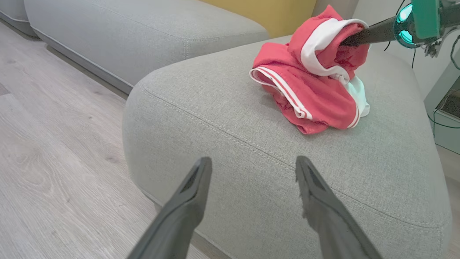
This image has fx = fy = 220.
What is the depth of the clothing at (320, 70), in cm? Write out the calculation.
Physical size ≈ 16.0 cm
Edge pixels: (296, 30), (353, 126)
Size in pixels = √((353 − 296)² + (126 − 30)²) = 112 px
Depth = focal length × physical size / size in pixels = 220 × 16.0 / 112 = 31.4 cm
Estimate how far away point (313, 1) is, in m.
1.090
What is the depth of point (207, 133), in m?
0.316
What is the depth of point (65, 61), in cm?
106.2
